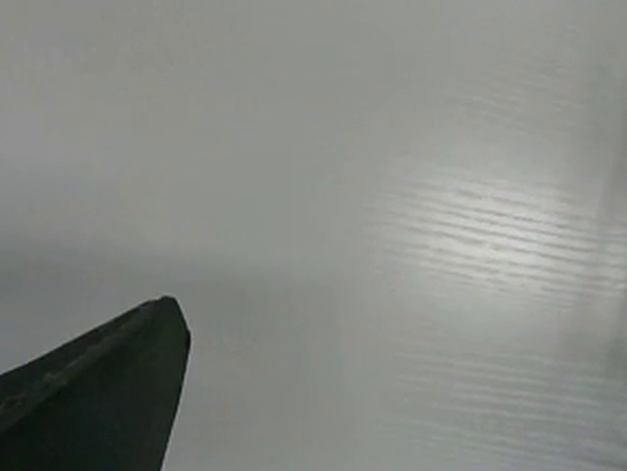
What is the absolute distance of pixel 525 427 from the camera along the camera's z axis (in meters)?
0.34

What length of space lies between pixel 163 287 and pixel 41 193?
2.25 inches

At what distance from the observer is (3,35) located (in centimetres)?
33.3

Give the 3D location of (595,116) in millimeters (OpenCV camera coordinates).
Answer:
(120, -51, 343)

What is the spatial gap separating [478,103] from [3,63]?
0.601 ft

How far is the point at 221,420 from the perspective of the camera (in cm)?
33.6

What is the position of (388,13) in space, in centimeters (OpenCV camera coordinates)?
(3.1, -9.0, 33.9)

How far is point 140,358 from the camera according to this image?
5.24 inches

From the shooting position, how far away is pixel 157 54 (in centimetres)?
33.5

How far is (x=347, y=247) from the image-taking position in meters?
0.34

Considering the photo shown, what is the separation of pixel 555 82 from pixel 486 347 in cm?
11.5

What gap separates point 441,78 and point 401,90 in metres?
0.02

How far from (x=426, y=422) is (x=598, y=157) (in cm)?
13.2

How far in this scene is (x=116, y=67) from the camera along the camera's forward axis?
1.097 feet

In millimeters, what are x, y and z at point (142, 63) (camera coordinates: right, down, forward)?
(-65, -66, 335)

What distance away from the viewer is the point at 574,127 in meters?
0.34

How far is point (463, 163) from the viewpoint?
1.114 feet

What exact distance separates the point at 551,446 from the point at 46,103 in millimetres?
242
